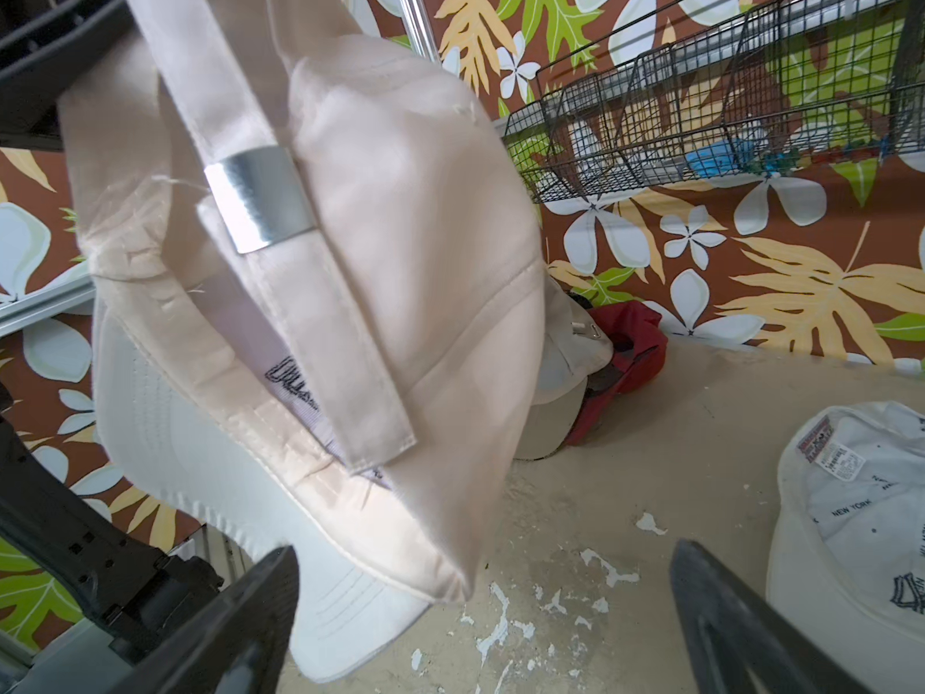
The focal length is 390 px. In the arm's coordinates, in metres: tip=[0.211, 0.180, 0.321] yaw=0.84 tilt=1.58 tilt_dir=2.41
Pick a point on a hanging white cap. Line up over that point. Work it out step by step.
Hanging white cap: pixel (398, 253)
Spot straight below the gripper: below the image
Offset right in the image ≈ -0.006 m
Offset up in the image ≈ 0.054 m
Image right, in the arm's axes = (cos(yaw), sin(yaw)) = (cos(0.84), sin(0.84)) = (0.667, 0.745)
Image up, in the arm's axes = (-sin(yaw), cos(yaw)) = (-0.745, 0.667)
Move = offset right * image right + offset up * image up = -0.006 * (0.667, 0.745) + 0.054 * (-0.745, 0.667) = (-0.044, 0.032) m
Target = tip + move = (0.211, 0.180) + (-0.044, 0.032) = (0.167, 0.212) m
Length of the move = sqrt((-0.044)^2 + 0.032^2) = 0.054 m
Lined up before the move (within 0.02 m)? 0.054 >= 0.02, so no
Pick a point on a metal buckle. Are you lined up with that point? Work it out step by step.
Metal buckle: pixel (258, 199)
Spot straight below the gripper: below the image
Offset right in the image ≈ -0.035 m
Offset up in the image ≈ 0.048 m
Image right, in the arm's axes = (cos(yaw), sin(yaw)) = (cos(0.84), sin(0.84)) = (0.667, 0.745)
Image up, in the arm's axes = (-sin(yaw), cos(yaw)) = (-0.745, 0.667)
Move = offset right * image right + offset up * image up = -0.035 * (0.667, 0.745) + 0.048 * (-0.745, 0.667) = (-0.059, 0.006) m
Target = tip + move = (0.211, 0.180) + (-0.059, 0.006) = (0.152, 0.186) m
Length of the move = sqrt((-0.059)^2 + 0.006^2) = 0.059 m
Lined up (within 0.02 m)? 0.059 >= 0.02, so no
